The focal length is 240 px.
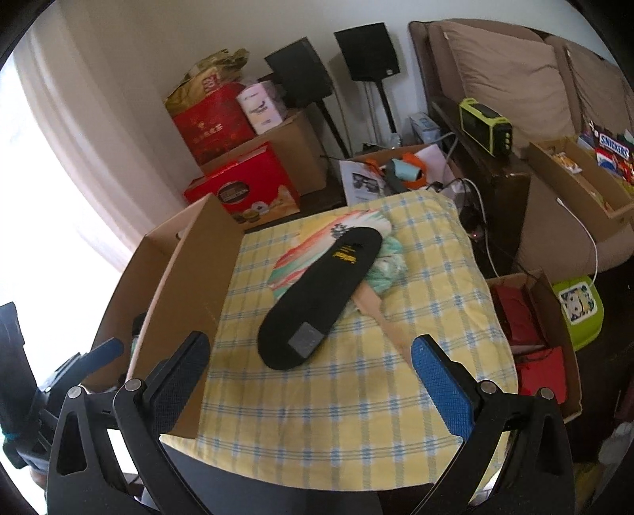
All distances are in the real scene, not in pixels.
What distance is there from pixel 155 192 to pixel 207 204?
0.306 m

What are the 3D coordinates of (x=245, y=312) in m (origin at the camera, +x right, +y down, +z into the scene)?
(-0.095, 0.072, 0.346)

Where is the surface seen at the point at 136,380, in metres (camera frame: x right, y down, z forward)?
(-0.063, 0.042, 0.064)

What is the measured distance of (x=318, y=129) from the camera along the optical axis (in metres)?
0.953

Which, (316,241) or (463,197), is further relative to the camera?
(463,197)

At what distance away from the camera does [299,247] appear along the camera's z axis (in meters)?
0.386

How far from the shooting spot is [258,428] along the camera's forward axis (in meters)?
0.223

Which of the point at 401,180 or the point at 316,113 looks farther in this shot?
the point at 316,113

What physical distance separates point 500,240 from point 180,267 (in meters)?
0.622

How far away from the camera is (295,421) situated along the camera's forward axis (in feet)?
0.709

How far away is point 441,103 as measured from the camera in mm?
649

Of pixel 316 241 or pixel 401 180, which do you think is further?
pixel 401 180

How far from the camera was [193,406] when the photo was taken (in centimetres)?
25.0

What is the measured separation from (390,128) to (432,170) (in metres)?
0.355

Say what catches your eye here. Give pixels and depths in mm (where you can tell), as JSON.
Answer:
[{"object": "yellow checked tablecloth", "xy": [357, 404], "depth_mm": 208}, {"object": "open cardboard box", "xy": [198, 269], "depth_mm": 338}, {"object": "green case", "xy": [579, 309]}, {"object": "black insole", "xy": [321, 301], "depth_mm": 289}, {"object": "colourful hand fan", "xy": [309, 254], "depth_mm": 365}, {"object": "wooden handle", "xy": [392, 329], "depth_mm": 243}]

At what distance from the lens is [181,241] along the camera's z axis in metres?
0.323

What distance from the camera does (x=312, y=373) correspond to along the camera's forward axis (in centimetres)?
24.8

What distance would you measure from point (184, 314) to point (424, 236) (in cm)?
34.1
